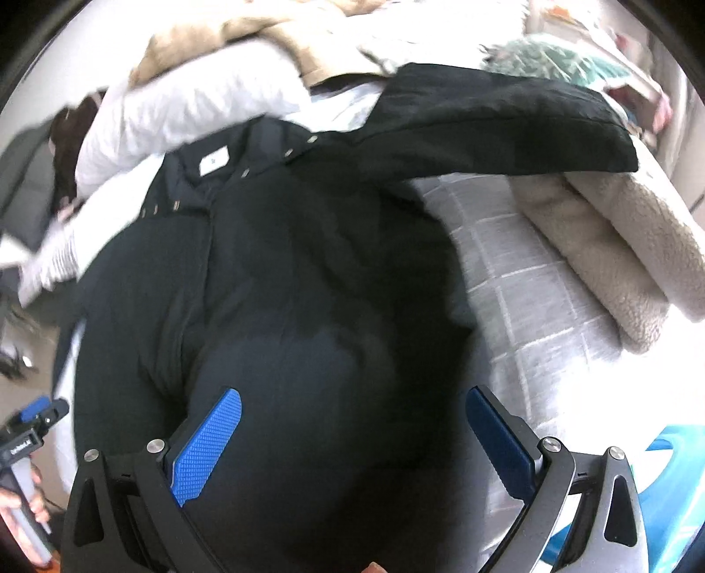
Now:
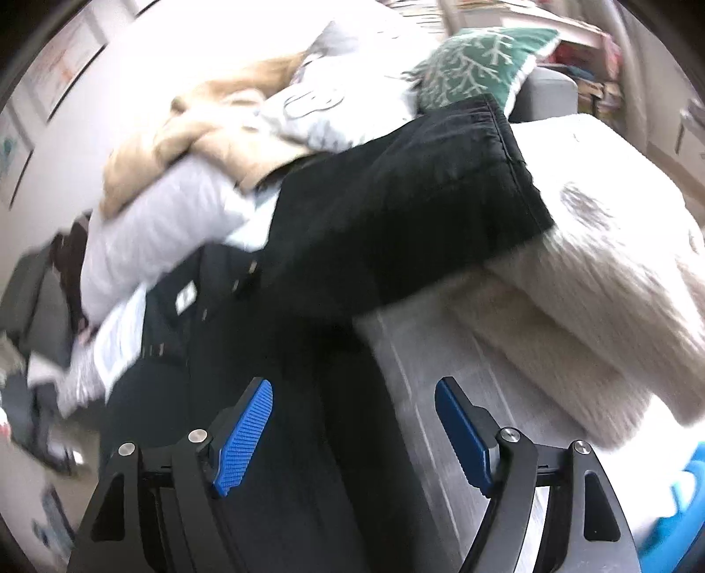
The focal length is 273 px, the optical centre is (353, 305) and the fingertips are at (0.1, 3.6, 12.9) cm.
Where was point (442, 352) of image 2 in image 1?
[521, 248]
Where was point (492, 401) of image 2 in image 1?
[557, 301]
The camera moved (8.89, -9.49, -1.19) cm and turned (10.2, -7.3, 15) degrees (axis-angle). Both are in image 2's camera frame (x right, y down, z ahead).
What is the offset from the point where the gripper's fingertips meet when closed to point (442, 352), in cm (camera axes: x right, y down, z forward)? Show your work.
In image 1: (521, 248)
Lens distortion: too large to triangulate
Estimated depth: about 21.1 cm
Right of the camera: about 7.2 cm
Down from the camera: about 3.8 cm
Offset = (right, down, depth) - fingertips = (7.2, 3.8, 21.1) - (0.1, 3.6, 12.9) = (7.1, 0.2, 8.2) cm
Between the fingers? no
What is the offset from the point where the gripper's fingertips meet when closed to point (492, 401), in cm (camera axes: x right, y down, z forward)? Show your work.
In image 1: (557, 301)
Lens distortion: too large to triangulate
Estimated depth: about 17.1 cm
Right of the camera: about 10.1 cm
Down from the camera: about 7.0 cm
Offset = (right, down, depth) - fingertips = (10.1, 7.0, 17.1) - (0.1, 3.6, 12.9) = (10.0, 3.4, 4.2) cm
Between the fingers? no
